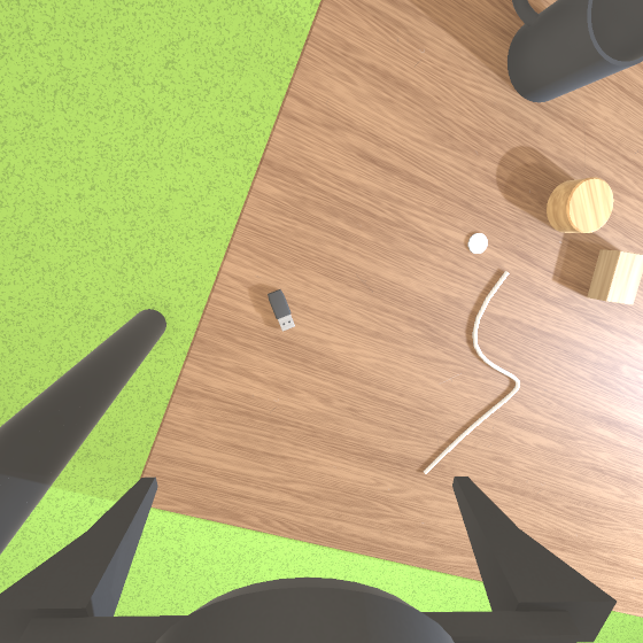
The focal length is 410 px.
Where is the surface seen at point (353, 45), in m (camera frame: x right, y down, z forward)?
(0.025, -0.220, 0.325)

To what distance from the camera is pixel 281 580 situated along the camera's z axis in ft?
0.259

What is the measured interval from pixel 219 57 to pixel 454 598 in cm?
205.8

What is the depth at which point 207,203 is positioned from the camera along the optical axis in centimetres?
114.5

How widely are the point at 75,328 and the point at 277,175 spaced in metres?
1.057

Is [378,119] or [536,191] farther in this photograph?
[536,191]

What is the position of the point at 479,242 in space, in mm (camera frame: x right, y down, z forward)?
(147, -73, 381)

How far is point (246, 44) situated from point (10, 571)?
67.00 inches

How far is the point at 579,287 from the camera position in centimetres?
41.5

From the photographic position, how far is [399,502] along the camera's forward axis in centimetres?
43.0

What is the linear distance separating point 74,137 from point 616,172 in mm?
1177

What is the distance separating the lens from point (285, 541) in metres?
1.433

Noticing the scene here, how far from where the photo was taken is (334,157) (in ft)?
1.121

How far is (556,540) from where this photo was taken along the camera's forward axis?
485mm

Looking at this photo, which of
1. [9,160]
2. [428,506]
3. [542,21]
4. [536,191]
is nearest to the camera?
[542,21]

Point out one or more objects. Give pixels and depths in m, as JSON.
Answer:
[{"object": "coin", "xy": [478, 243], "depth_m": 0.381}, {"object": "mug", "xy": [571, 46], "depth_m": 0.290}, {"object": "USB stick", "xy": [280, 309], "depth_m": 0.353}, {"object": "cylinder", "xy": [580, 206], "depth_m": 0.364}, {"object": "block", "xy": [617, 277], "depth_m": 0.393}]

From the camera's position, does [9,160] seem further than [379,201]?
Yes

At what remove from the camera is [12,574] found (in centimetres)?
127.1
